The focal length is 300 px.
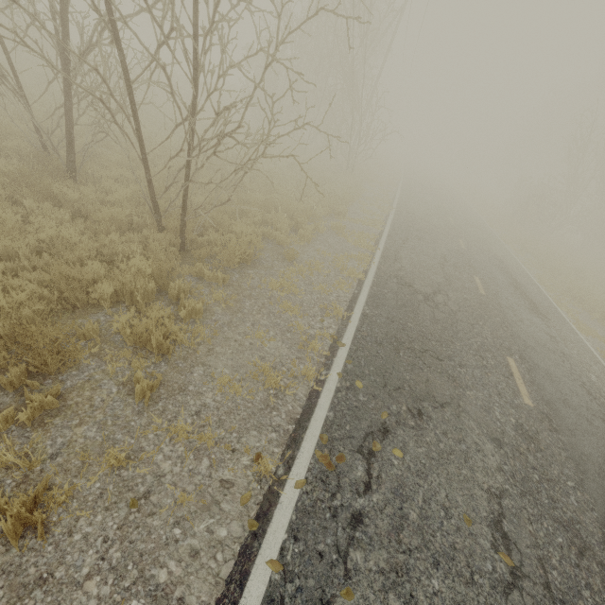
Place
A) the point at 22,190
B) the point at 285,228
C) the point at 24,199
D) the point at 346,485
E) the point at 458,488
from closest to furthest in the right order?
the point at 346,485 → the point at 458,488 → the point at 24,199 → the point at 22,190 → the point at 285,228

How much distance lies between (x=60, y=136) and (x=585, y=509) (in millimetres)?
14924

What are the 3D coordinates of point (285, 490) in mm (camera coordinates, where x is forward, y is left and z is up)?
(3291, 190, -2041)

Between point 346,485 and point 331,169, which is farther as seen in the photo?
point 331,169

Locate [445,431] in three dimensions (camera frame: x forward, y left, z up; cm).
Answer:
(459, -217, -196)

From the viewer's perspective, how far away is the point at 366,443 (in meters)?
4.02

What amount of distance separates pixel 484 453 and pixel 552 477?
109 centimetres

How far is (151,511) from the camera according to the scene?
2.90 m

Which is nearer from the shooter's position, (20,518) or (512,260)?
(20,518)

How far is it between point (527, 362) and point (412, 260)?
15.4 feet

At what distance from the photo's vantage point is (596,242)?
26422 millimetres

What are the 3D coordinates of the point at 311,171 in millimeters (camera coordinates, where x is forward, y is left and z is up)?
(16266, -483, 7040)

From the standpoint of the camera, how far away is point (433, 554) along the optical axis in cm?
316

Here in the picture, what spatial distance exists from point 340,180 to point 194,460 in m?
17.6

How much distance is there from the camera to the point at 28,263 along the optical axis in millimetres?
4961

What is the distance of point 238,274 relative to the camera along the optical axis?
671 cm

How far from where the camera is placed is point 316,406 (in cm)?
433

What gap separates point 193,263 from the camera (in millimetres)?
6625

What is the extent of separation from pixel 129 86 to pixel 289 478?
654 centimetres

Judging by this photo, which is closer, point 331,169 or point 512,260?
point 512,260

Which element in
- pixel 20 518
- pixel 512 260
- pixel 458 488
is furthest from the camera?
pixel 512 260

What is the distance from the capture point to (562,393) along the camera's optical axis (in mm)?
6527
